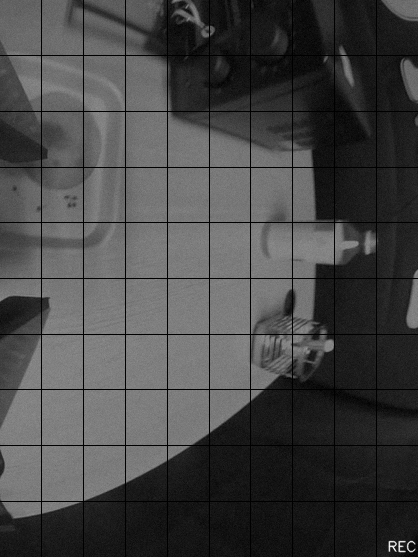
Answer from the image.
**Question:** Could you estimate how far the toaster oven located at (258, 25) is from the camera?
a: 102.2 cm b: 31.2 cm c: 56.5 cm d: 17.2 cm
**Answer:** d

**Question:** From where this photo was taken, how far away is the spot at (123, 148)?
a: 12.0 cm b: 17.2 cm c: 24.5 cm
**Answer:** c

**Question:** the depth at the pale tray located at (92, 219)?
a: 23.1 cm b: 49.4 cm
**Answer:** a

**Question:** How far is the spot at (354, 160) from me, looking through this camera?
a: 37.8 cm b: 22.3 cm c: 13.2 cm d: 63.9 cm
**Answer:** d

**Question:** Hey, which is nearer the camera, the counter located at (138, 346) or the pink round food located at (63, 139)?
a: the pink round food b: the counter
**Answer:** a

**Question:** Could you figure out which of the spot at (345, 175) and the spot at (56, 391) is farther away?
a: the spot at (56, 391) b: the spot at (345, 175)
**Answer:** b

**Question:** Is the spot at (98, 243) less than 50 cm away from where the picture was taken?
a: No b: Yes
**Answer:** b

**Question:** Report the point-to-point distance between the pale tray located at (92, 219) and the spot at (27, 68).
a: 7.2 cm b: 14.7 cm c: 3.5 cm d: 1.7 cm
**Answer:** b

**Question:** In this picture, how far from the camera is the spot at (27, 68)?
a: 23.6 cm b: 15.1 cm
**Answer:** b

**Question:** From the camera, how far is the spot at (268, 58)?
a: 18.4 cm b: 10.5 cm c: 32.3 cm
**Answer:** a

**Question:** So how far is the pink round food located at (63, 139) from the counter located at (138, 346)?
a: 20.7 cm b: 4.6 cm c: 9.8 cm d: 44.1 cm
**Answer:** a

